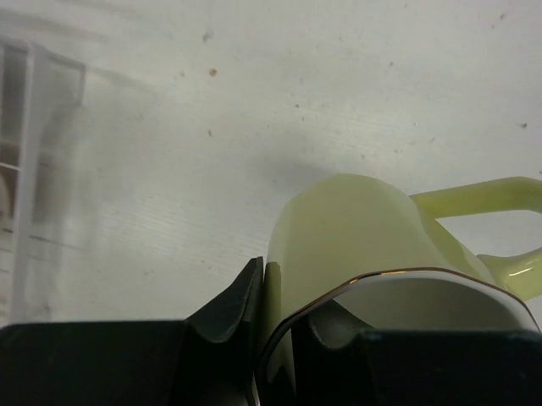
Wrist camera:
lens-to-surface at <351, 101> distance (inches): 10.3
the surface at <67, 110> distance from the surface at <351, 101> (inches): 9.2
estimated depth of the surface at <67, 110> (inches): 10.8
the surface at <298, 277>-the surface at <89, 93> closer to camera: surface at <298, 277>
